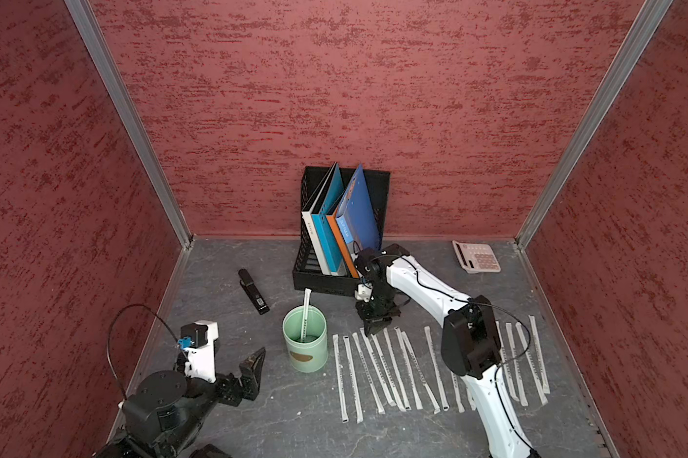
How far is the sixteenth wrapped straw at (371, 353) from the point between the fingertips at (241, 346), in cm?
42.0
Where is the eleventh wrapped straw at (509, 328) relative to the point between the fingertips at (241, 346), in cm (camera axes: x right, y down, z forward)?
66.5, 2.6, 36.2
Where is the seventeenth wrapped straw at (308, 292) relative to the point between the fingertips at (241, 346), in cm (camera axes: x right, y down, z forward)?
10.5, -8.8, 20.8
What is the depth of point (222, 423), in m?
0.846
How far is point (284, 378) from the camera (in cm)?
91.7
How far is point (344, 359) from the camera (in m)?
0.946
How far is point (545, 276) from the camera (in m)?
1.163
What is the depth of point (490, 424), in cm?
65.6
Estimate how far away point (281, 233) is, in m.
1.261
